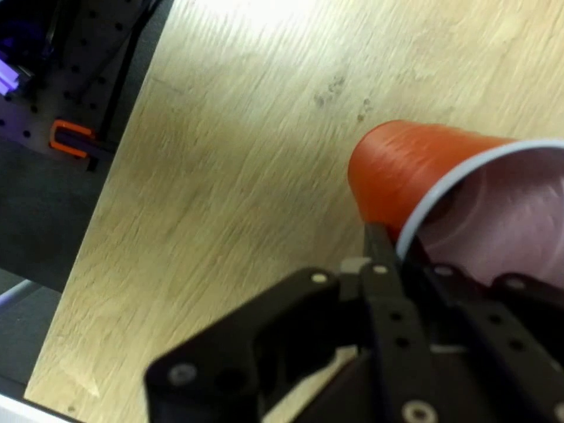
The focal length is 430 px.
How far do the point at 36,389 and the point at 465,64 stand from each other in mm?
429

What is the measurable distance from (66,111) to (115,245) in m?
0.201

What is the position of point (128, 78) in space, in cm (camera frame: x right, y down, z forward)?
(-15.6, -13.6, 44.8)

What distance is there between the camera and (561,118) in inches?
11.59

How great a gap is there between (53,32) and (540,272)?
473 millimetres

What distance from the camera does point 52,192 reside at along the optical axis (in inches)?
19.38

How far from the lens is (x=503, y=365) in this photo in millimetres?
81

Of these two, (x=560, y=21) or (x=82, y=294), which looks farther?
(x=82, y=294)

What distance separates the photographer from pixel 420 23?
0.942 feet

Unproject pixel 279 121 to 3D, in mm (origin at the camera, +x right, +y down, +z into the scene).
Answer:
(-2, -65, 311)

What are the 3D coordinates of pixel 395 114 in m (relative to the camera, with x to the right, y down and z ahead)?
(0.080, -0.069, 0.302)

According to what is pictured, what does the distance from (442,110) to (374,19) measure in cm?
7.8

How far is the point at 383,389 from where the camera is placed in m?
0.074

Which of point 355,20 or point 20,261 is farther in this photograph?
point 20,261

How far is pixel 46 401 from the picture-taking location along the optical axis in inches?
15.00

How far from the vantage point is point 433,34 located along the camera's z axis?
0.288 metres

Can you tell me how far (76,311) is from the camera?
0.361 metres

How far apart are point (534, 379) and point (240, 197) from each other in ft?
0.874

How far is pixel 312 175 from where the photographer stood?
1.045 ft

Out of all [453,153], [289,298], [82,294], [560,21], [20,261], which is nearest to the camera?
[289,298]

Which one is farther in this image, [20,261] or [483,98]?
[20,261]

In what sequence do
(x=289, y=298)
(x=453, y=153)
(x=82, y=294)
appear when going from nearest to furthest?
(x=289, y=298) → (x=453, y=153) → (x=82, y=294)

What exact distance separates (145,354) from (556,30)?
15.40 inches
